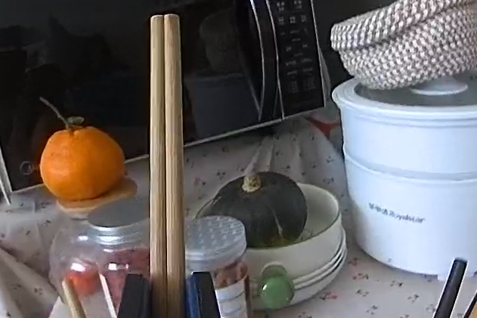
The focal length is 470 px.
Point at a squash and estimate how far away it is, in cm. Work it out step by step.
Position in the image: (81, 164)
Edges: (43, 149), (122, 151)
Size in the image = sqrt((122 - 43)^2 + (151 - 149)^2) = 79 px
True size ≈ 7.6 cm
Distance = focal length * true size / size in the image = 470 * 7.6 / 79 = 45.2 cm
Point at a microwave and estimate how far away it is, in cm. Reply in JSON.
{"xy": [60, 38], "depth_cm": 50.4}
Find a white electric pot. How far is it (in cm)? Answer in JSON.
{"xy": [446, 177], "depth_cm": 36.3}
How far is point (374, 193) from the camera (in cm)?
42.6
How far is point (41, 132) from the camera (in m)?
0.524
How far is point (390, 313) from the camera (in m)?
0.385
